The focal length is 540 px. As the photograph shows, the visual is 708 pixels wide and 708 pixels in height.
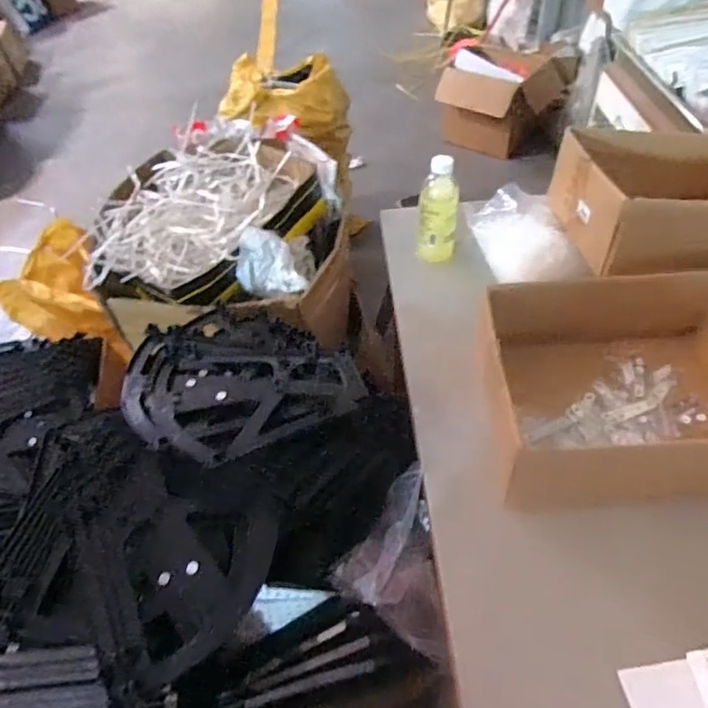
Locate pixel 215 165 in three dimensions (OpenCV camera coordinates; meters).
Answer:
(-0.247, -0.338, 0.963)

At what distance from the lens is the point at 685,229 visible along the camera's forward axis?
28.99 inches

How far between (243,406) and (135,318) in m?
0.330

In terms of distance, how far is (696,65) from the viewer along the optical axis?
1174 mm

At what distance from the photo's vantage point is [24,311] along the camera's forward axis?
4.341 feet

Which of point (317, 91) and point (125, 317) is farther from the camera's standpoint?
point (317, 91)

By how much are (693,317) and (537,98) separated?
195.3cm

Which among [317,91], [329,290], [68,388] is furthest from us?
[317,91]

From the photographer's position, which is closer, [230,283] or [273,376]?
[273,376]

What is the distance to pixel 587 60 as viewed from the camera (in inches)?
95.60

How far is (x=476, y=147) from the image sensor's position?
2.392 m

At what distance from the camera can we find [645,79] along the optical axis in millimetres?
1322

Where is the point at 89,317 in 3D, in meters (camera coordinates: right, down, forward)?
(-0.653, -0.089, 1.328)

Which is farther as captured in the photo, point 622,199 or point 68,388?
point 68,388

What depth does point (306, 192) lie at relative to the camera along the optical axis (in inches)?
36.77

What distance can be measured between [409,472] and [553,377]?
10.32 inches

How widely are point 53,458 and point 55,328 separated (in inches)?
30.49

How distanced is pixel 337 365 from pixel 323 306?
0.226m

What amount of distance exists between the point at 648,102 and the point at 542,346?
927mm

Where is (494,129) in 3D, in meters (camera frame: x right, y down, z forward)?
(0.615, -0.979, 2.350)

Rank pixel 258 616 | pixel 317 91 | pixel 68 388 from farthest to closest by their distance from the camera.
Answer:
1. pixel 317 91
2. pixel 68 388
3. pixel 258 616

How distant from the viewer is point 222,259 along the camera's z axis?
32.59 inches

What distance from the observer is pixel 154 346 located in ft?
2.414
